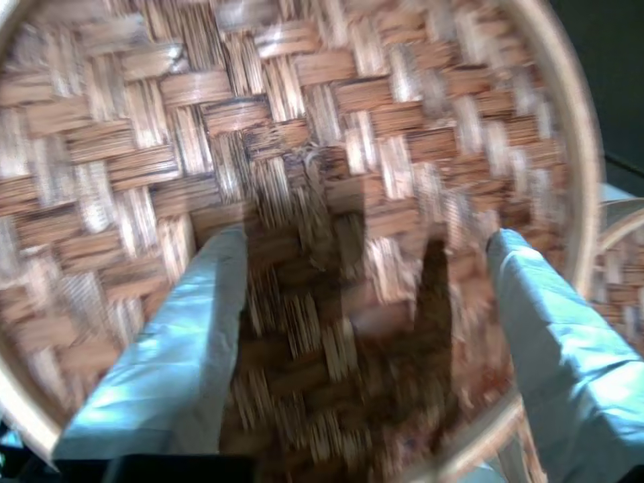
Estimate the distance from the camera to the lid at pixel (275, 134). Report lengths in centimetres. Roughly is fine. Number only. Answer: 18
Find out if the spot at pixel (566, 202) is farther than 13 cm from the camera Answer: yes
Depth of the spot at pixel (624, 214) from the viewer, in centimetres? Roughly is fine. Number only. Answer: 31
What's the spatial distance between the lid at pixel (275, 134) and the spot at pixel (36, 369), in centimetres? Roughly is fine. Number only. Answer: 13
How far away does the spot at pixel (87, 179) sit from the point where this was shot, in centimetres? Roughly is fine. Number only. Answer: 17
What depth would a depth sensor at the camera report for the spot at pixel (36, 369), in centimetres? Roughly is fine. Number only. Answer: 17
Compute the depth of the spot at pixel (316, 298) in camera coordinates. Report lengths in centimetres. Roughly is fine. Number only. Answer: 18
